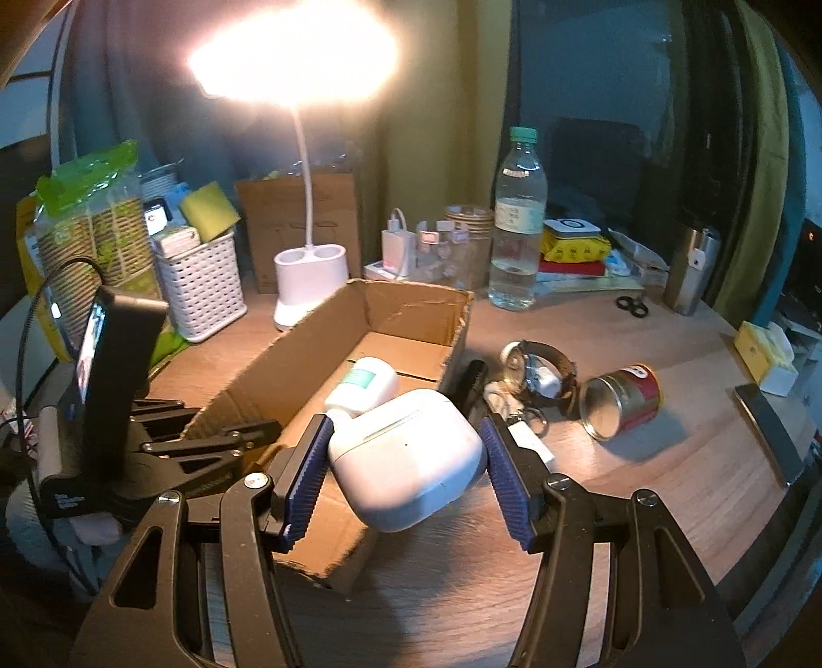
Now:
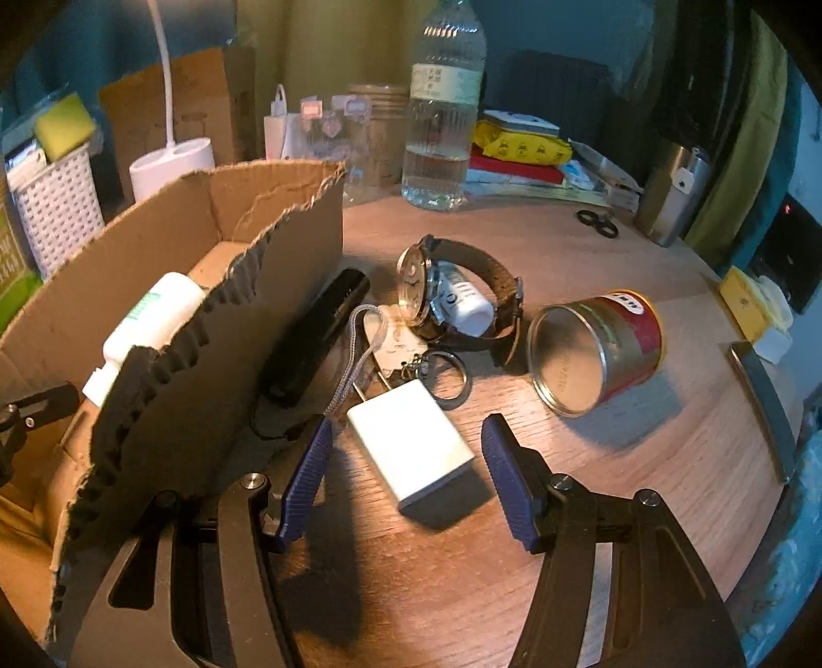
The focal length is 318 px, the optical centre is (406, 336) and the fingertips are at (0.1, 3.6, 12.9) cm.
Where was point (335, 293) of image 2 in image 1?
[469, 375]
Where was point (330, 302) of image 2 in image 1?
[468, 381]
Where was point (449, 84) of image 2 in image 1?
[524, 220]
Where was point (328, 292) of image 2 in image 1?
[465, 375]
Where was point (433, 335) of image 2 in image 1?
[527, 398]
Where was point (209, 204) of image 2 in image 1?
[363, 305]
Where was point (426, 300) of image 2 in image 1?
[525, 379]
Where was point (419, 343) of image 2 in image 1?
[518, 403]
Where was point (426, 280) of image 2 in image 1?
[525, 367]
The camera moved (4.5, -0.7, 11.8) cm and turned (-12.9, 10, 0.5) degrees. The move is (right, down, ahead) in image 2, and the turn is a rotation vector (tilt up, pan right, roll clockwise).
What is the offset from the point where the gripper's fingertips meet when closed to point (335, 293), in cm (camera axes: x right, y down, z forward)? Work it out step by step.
Match in image 1: (469, 375)
Lens distortion: small
Corrected for the turn = (469, 375) rotated by (12.9, -10, -0.5) degrees = (412, 303)
Parallax in x = 412 - 335 = 77 px
Pixels from centre = 412 - 406 = 6 px
Depth = (focal length * move right - pixels from centre * move ahead) / parallax = (318 * 4.5 - 6 * 11.8) / 77 = (1431 - 70.8) / 77 = 1360.2 / 77 = 17.7 cm
Right of the camera = (x - centre x) * depth / focal length = (335 - 406) * 17.7 / 318 = -4.0 cm
Down from the camera = (y - centre y) * depth / focal length = (293 - 336) * 17.7 / 318 = -2.4 cm
Offset = (right, down, depth) - fingertips = (-4.0, -2.4, 17.7) - (0.1, 3.6, 12.9) = (-4.1, -6.0, 4.8) cm
Between the fingers? no
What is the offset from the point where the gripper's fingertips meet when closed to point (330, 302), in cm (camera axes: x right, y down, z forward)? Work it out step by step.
Match in image 1: (468, 381)
Lens distortion: too large to triangulate
Depth by eye: about 16.3 cm
Right of the camera = (x - centre x) * depth / focal length = (330 - 406) * 16.3 / 318 = -3.9 cm
Down from the camera = (y - centre y) * depth / focal length = (302 - 336) * 16.3 / 318 = -1.7 cm
Offset = (right, down, depth) - fingertips = (-3.9, -1.7, 16.3) - (0.1, 3.6, 12.9) = (-4.0, -5.3, 3.4) cm
Between the fingers? no
